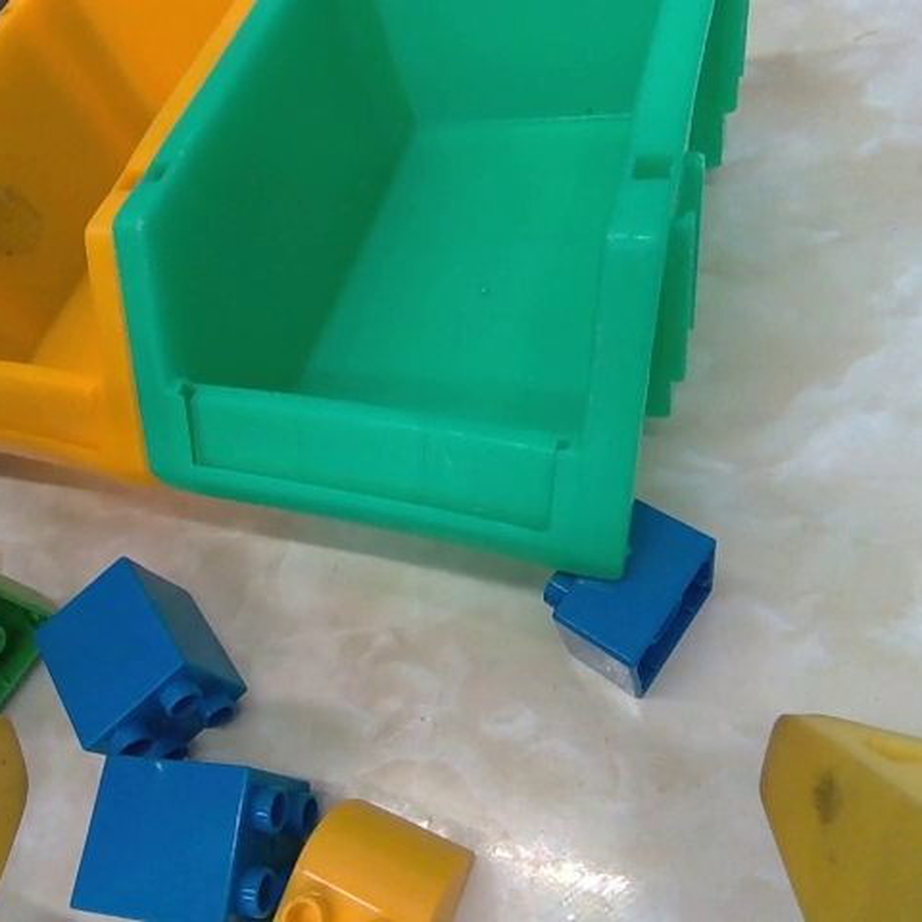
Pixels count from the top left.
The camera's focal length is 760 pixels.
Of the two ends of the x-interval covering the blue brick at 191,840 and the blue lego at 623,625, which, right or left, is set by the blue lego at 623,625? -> right
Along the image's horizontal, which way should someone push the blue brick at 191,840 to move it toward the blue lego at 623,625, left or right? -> right
